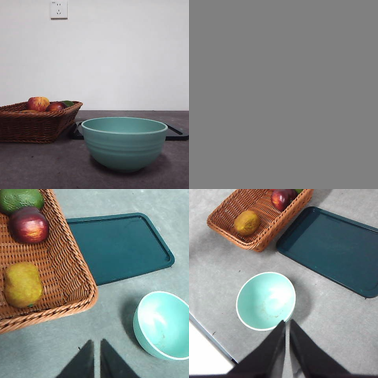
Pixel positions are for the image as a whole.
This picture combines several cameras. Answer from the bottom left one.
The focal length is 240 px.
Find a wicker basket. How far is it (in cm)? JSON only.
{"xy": [78, 267], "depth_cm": 38.5}
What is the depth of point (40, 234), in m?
0.402
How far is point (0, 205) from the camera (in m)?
0.422
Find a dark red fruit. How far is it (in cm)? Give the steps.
Pixel: (30, 224)
Edges: (8, 225), (48, 225)
Size in the image = 48 - 8 = 40 px
Real size ≈ 6.8 cm
Distance = focal length × real size / size in the image = 240 × 6.8 / 40 = 40.8 cm
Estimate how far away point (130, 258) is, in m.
0.517
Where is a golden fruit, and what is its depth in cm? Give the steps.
Pixel: (23, 284)
Edges: (17, 263), (27, 306)
Size in the image = √((27 - 17)² + (306 - 263)²) = 44 px
Real size ≈ 6.4 cm
Distance = focal length × real size / size in the image = 240 × 6.4 / 44 = 34.9 cm
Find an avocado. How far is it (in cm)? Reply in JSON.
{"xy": [18, 197], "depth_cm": 41.2}
